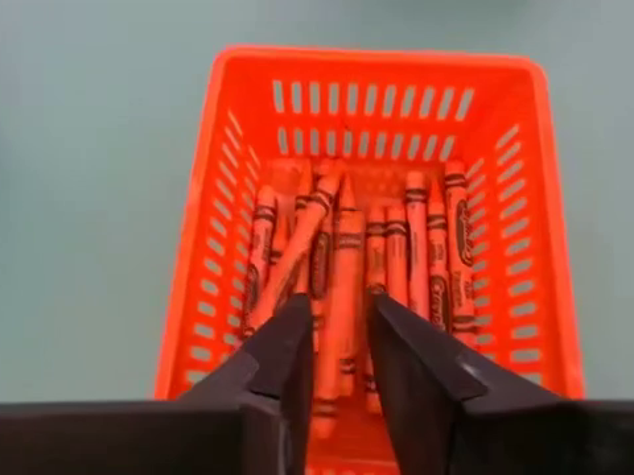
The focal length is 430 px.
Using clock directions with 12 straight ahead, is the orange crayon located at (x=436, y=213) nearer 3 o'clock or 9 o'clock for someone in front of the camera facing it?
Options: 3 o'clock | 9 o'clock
9 o'clock
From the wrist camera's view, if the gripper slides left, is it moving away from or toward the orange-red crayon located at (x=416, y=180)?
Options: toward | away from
away from
